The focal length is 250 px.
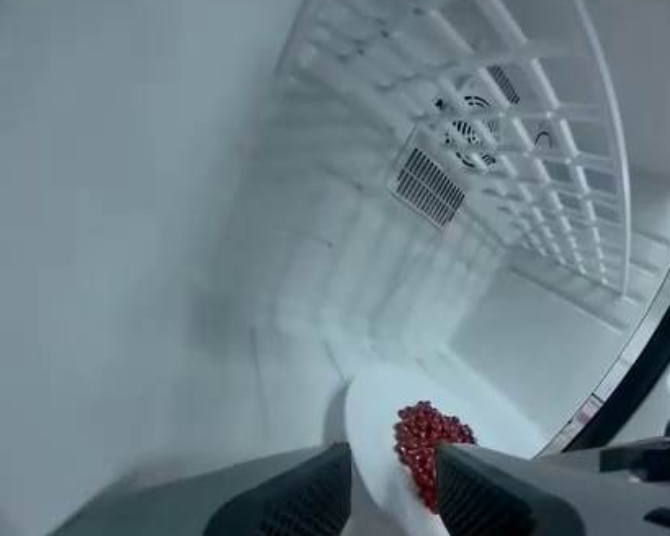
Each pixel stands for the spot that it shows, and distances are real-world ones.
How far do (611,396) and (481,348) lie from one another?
0.188m

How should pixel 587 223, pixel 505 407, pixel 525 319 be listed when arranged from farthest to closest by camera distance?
pixel 525 319, pixel 505 407, pixel 587 223

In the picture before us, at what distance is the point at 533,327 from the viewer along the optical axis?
248 mm

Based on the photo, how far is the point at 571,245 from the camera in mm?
184

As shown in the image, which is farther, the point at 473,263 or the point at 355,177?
the point at 473,263

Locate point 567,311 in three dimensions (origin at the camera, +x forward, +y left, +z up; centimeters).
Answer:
(21.6, -28.2, -4.1)

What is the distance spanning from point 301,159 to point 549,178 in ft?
0.622

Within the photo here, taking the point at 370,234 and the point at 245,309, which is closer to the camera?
the point at 245,309

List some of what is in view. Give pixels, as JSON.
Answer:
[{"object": "plate", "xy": [388, 420]}]

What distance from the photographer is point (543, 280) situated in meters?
0.258

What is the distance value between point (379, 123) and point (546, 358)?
32.5 cm

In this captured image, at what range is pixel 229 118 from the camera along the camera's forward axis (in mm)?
174

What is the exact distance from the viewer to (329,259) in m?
0.245

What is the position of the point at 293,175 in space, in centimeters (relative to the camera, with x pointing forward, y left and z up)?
(20.9, 3.5, 7.6)

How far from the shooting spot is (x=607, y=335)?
0.166 meters

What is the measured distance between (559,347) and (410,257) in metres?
0.219

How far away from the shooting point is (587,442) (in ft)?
0.469

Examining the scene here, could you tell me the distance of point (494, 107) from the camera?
11.5 cm
